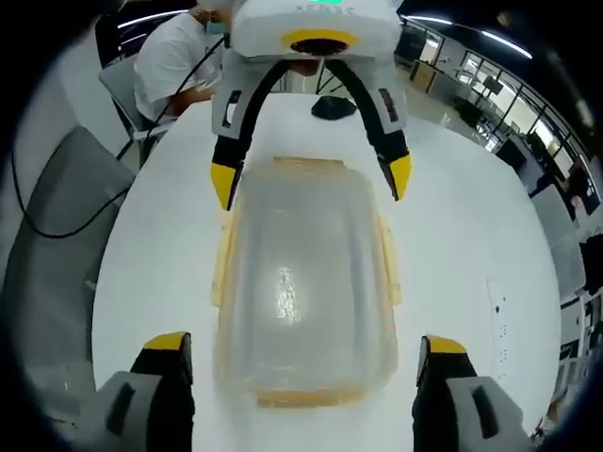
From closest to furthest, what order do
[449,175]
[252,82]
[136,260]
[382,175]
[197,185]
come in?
[252,82], [136,260], [197,185], [382,175], [449,175]

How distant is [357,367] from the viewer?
0.150 m

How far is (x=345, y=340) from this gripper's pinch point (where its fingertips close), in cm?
5.6

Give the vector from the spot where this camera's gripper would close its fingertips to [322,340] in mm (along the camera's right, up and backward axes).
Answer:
(6, -31, -28)

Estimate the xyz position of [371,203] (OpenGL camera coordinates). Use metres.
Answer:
(0.088, 0.046, -0.241)

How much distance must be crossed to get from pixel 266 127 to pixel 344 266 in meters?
0.272

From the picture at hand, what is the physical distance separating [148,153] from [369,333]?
0.967m

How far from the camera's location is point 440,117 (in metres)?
2.248

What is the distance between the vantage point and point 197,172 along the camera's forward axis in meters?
0.249

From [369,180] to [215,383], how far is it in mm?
309

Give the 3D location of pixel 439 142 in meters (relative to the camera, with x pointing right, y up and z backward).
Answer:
(0.331, 0.236, -0.354)

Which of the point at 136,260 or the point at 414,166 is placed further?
the point at 414,166

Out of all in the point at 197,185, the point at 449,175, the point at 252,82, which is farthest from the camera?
the point at 449,175

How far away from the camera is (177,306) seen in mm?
168

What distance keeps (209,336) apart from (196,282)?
58 mm

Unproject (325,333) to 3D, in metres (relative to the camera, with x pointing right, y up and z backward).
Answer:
(0.020, -0.082, -0.159)

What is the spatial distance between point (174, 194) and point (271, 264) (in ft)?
0.575

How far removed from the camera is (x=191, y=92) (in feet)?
1.494

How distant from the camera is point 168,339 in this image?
0.081m

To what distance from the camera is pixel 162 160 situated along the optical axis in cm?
26.2

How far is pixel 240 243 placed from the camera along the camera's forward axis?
0.204 meters

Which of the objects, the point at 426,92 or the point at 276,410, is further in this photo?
the point at 426,92

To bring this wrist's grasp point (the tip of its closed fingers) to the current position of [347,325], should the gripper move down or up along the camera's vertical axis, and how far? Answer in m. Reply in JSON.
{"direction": "down", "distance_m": 0.024}

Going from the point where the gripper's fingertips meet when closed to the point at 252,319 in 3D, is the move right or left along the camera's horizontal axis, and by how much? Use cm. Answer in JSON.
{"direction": "left", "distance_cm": 5.4}

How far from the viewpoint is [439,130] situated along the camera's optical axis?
391mm

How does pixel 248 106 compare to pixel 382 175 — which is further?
pixel 382 175

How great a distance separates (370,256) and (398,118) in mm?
144
